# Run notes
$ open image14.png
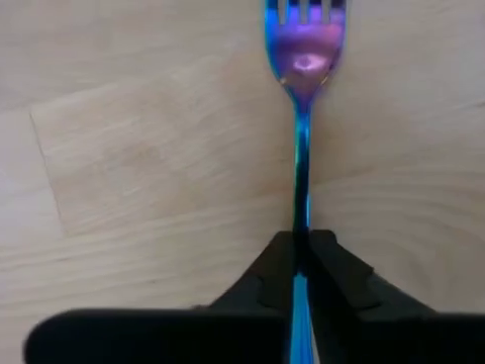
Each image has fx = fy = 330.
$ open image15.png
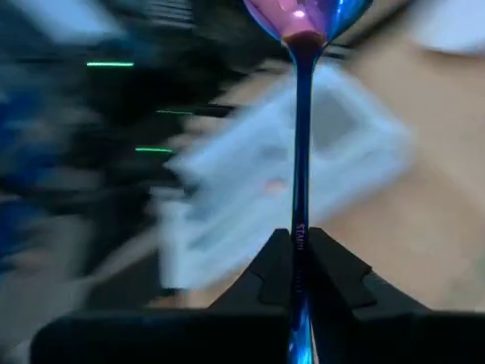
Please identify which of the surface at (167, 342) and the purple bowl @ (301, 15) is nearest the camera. the surface at (167, 342)
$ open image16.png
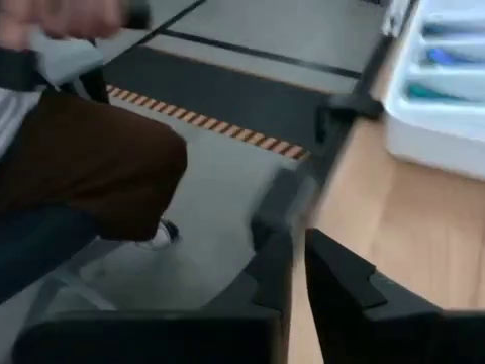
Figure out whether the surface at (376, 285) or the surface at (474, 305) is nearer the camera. the surface at (376, 285)
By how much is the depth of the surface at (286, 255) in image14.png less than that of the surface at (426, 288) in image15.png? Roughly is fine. 23 centimeters
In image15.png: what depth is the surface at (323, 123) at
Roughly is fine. 55 centimeters
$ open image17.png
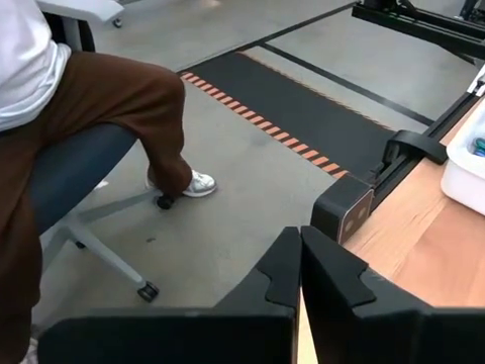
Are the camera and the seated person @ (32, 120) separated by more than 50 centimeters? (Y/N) Y
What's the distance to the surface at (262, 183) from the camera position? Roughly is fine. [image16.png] 128 centimeters
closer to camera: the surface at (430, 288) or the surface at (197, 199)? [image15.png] the surface at (430, 288)
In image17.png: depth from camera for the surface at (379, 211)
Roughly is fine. 29 centimeters
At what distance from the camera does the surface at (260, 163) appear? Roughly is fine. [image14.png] 10 centimeters
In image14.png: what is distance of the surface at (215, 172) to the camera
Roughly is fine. 10 centimeters
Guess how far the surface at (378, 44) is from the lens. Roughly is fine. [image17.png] 234 centimeters
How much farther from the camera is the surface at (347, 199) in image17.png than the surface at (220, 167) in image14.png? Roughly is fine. 13 centimeters
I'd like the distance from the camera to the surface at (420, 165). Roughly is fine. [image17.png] 33 centimeters
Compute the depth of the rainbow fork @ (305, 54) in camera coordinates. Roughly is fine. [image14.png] 9 centimeters
